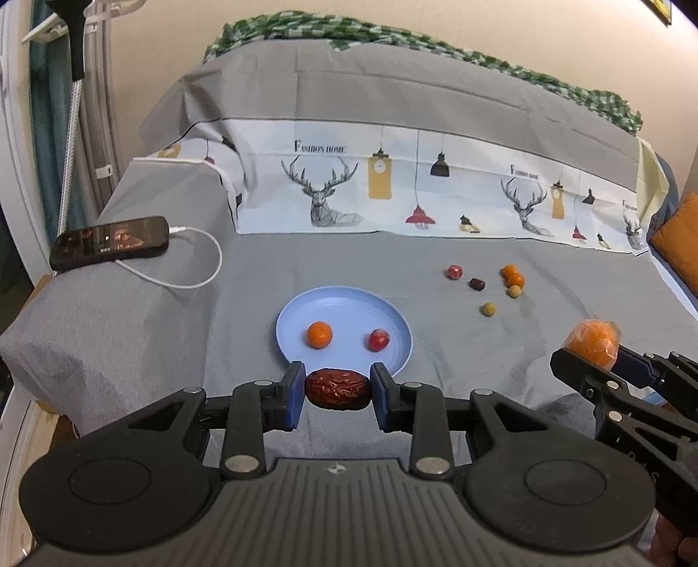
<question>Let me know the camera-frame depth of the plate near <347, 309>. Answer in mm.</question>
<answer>Estimated at 530 mm.</answer>
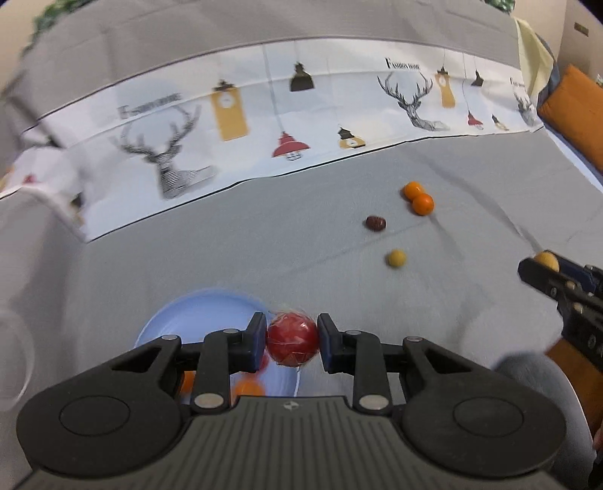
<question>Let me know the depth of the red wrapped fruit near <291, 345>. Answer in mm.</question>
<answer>Estimated at 126 mm.</answer>
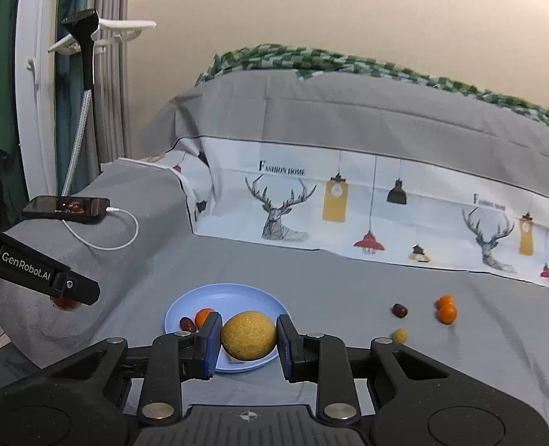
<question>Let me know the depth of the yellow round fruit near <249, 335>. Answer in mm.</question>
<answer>Estimated at 122 mm.</answer>
